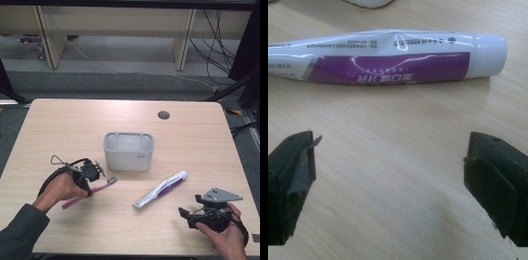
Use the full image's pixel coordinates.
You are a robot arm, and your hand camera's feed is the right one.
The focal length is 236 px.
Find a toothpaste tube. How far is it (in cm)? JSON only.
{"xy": [367, 58], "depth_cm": 15.5}
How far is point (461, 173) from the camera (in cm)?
13.5
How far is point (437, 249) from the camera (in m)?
0.12
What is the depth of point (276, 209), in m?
0.07
